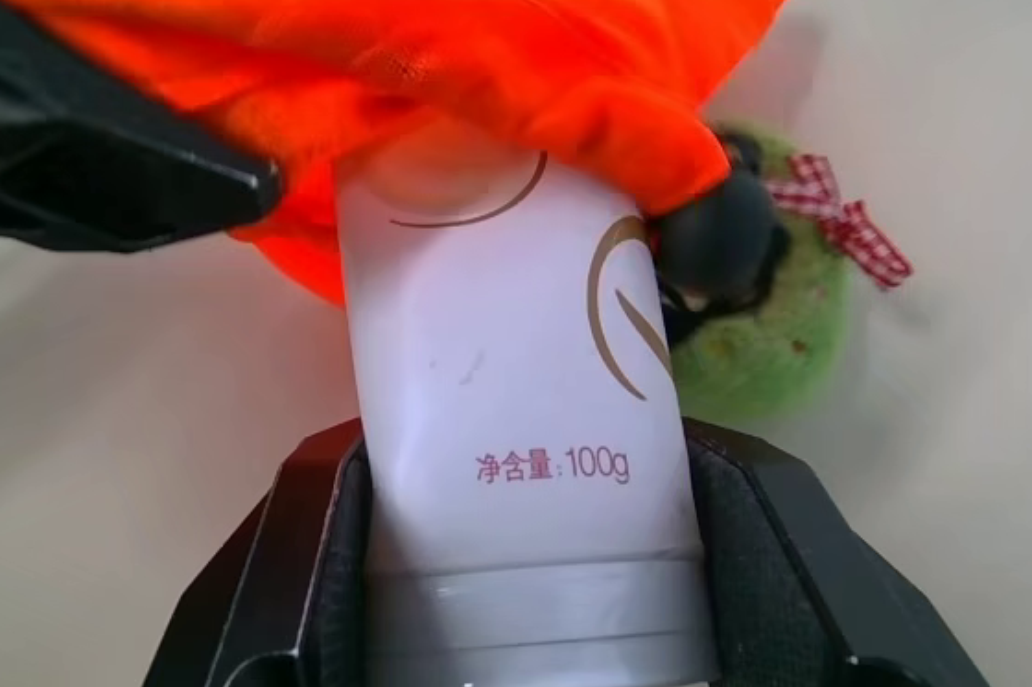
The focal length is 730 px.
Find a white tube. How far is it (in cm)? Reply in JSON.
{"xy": [539, 575], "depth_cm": 7.3}
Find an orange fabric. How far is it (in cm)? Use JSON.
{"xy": [588, 59], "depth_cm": 9.0}
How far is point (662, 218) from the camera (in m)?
0.111
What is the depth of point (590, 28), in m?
0.090
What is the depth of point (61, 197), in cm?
7.8
